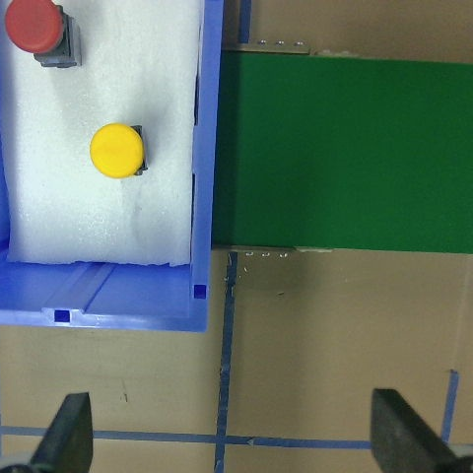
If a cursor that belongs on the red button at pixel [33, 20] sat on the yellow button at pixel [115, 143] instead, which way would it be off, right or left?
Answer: Right
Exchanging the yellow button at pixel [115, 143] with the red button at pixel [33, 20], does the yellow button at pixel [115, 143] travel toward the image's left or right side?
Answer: Left
